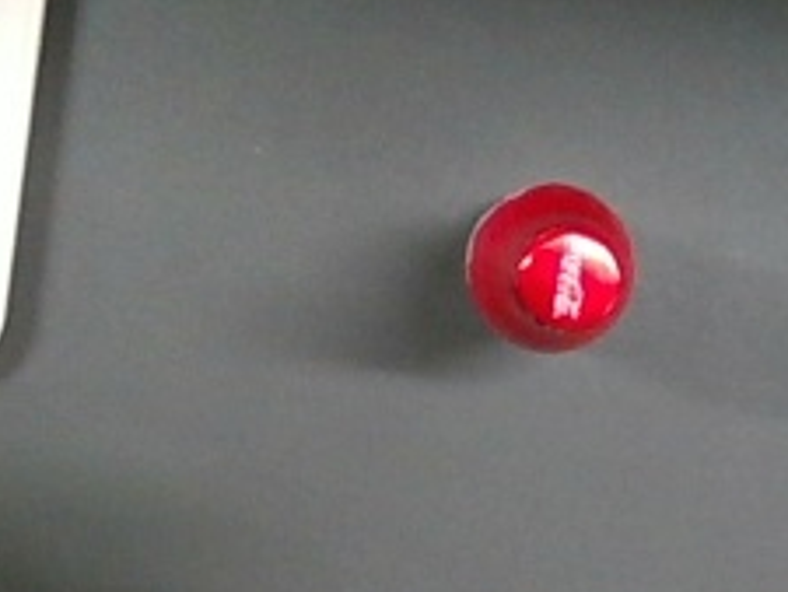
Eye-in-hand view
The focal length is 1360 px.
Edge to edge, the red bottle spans 5.0 cm.
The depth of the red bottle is 39.5 cm.
